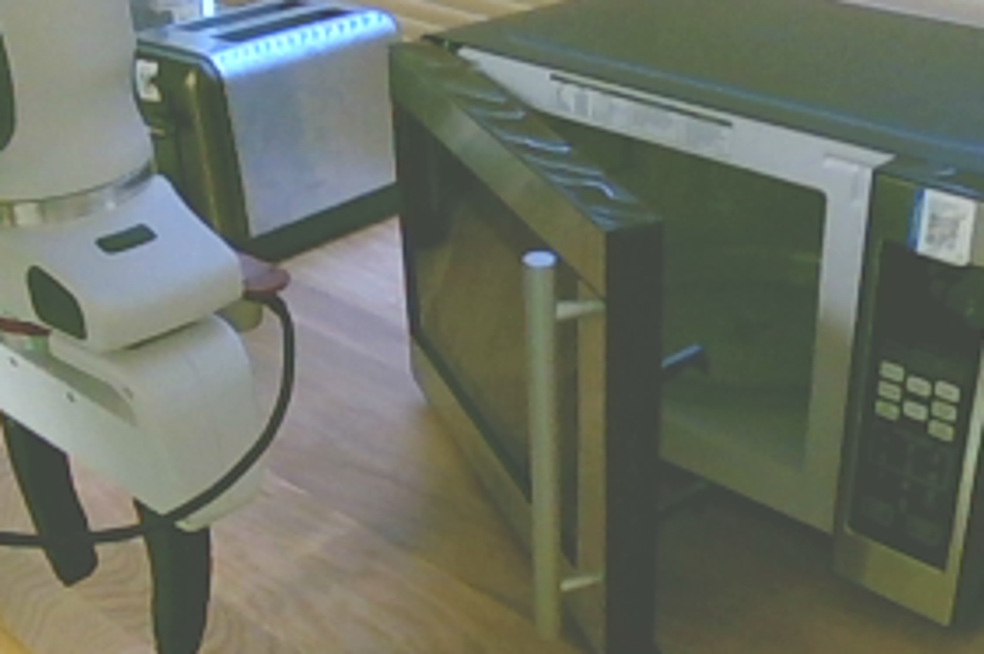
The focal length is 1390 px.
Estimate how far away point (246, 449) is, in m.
0.536
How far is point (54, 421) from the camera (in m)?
0.576
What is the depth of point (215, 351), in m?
0.519
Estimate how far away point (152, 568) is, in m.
0.584
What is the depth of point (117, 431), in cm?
54.0
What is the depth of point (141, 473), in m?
0.539
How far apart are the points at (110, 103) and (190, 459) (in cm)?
13.4
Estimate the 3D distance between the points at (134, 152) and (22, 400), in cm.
13.2
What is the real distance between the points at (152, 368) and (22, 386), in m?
0.115
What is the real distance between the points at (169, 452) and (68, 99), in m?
0.131
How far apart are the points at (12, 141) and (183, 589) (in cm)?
20.6
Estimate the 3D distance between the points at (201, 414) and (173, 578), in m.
0.103
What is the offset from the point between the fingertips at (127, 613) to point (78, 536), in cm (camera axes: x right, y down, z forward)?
-2.8, -3.5, 1.3
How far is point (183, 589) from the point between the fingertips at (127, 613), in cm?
6.8
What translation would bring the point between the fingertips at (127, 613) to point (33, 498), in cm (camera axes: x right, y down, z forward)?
-4.2, -5.4, -0.4
